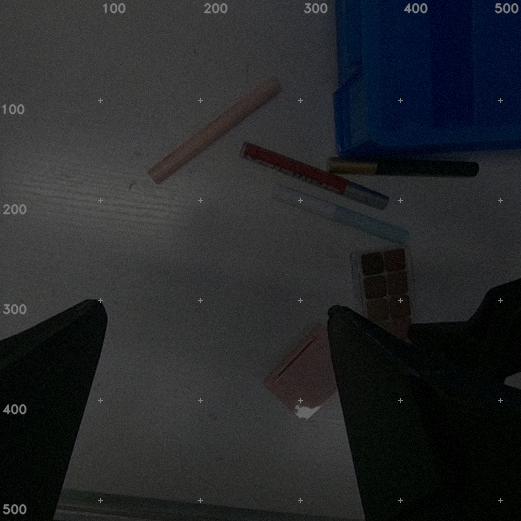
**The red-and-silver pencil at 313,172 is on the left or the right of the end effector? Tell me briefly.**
Right, I think.

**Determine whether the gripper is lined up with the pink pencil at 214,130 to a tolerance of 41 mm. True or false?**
false

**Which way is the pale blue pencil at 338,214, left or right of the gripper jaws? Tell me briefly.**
Going by the photo, right.

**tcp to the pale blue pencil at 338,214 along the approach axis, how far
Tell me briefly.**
182 mm ahead.

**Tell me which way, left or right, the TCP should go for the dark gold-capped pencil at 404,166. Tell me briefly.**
My answer: right.

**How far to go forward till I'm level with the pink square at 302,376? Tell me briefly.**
About 79 mm along the axis.

